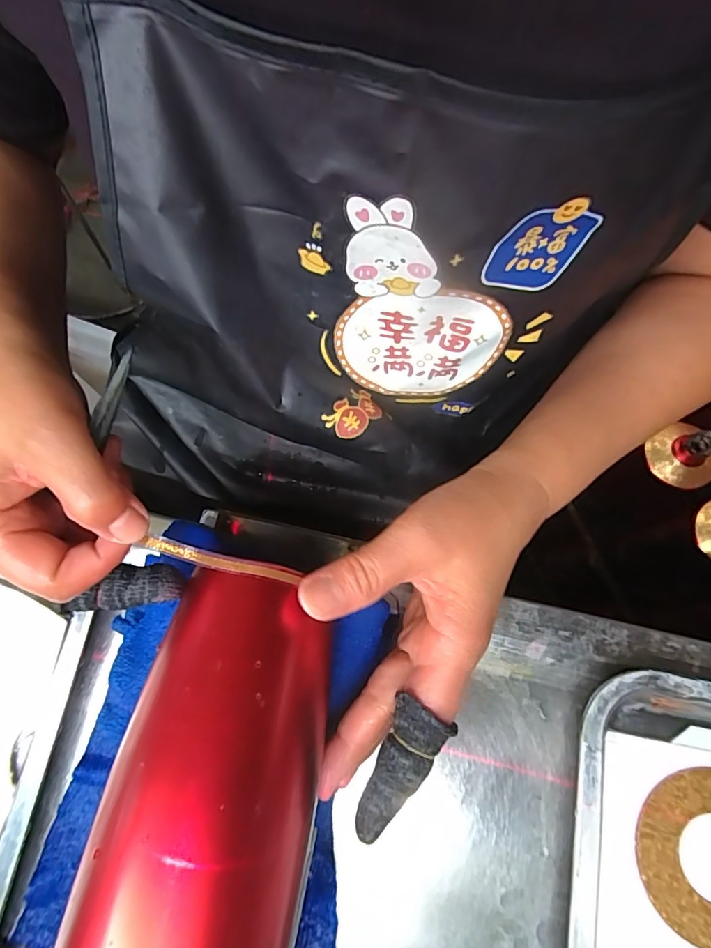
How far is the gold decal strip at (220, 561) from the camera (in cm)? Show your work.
Endpoints: (139, 542), (300, 582)
Real span ≈ 7.3 cm
Span in pixels = √((300 − 139)² + (582 − 542)²) = 166 px
Focal length ≈ 490 px
Distance = focal length × real span ÷ span in pixels = 490 × 7.3 ÷ 166 = 21.5 cm
